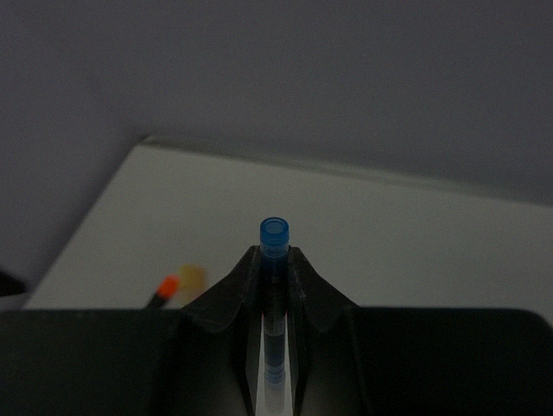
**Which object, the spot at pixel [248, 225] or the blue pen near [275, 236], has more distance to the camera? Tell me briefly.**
My answer is the spot at pixel [248, 225].

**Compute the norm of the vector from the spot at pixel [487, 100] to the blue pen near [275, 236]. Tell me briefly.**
~39.9 cm

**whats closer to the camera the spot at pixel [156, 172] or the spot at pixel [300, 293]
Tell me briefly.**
The spot at pixel [300, 293].

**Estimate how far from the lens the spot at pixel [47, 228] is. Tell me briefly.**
It's about 71.8 cm away.

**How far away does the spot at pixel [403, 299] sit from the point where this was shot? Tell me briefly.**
45.6 cm, roughly.

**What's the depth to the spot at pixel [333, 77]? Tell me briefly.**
About 45.5 cm.

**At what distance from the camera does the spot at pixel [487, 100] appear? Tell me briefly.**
Roughly 39.2 cm from the viewpoint.

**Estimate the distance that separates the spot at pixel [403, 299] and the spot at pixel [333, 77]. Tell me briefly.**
About 31.2 cm, straight-line.

